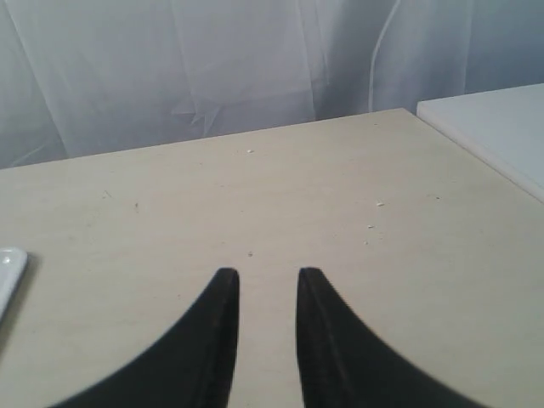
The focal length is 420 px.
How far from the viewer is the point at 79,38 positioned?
68.5 centimetres

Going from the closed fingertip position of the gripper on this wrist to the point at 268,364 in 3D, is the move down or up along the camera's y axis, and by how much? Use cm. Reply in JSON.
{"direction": "down", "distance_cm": 10.0}

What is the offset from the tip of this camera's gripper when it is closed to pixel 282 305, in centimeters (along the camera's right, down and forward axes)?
(1.1, 7.0, 23.9)

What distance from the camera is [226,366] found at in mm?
95

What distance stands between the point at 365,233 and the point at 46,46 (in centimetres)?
59.1

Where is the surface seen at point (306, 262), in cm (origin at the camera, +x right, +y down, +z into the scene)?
(3.4, 7.3, 40.5)

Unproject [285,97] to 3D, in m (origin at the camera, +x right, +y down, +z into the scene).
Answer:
(0.027, -0.166, 0.783)

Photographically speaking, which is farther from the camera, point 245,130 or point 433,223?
point 245,130

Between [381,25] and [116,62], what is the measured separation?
0.462 meters

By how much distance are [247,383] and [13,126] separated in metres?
0.667

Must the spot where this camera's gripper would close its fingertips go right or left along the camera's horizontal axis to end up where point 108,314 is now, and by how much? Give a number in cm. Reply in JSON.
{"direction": "left", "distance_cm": 14.1}

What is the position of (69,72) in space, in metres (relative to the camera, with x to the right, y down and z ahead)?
(-0.338, -0.190, 0.708)

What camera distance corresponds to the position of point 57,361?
1.083ft

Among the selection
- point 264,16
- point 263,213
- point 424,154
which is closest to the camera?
point 263,213

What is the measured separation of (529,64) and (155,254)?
796 mm

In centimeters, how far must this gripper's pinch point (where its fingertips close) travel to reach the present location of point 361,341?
4.4

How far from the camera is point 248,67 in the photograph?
747 millimetres

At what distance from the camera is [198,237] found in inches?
17.82

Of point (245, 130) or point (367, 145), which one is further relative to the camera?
point (245, 130)

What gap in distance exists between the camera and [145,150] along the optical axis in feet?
2.166

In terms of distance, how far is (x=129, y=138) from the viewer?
2.556 ft

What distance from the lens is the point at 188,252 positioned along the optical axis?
433 millimetres

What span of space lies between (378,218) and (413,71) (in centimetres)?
45.2

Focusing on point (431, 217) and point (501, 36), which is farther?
point (501, 36)

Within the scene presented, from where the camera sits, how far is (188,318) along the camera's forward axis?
8.7 cm

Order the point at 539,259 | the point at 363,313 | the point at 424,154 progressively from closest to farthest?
1. the point at 363,313
2. the point at 539,259
3. the point at 424,154

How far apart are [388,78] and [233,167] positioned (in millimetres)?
388
